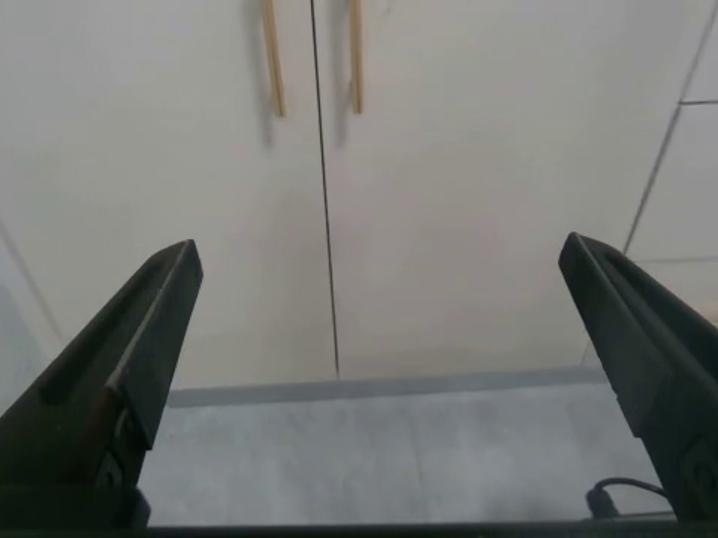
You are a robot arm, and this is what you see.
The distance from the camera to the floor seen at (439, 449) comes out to 78 cm.
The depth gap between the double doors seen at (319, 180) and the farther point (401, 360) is 20 cm.
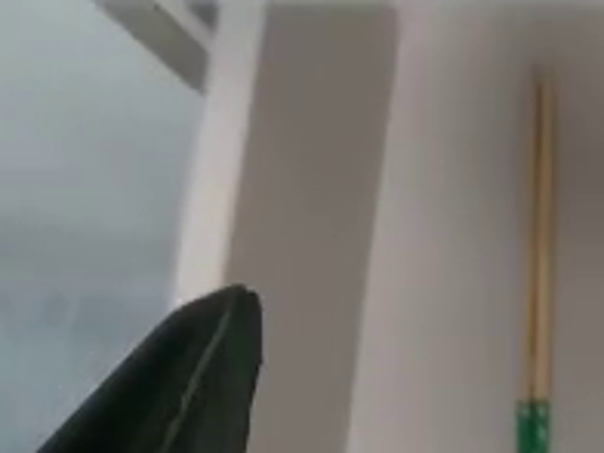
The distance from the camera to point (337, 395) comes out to 45 cm.
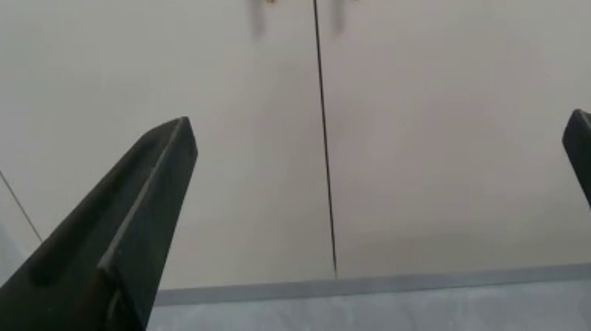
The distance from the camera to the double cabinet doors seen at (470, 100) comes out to 55 cm.
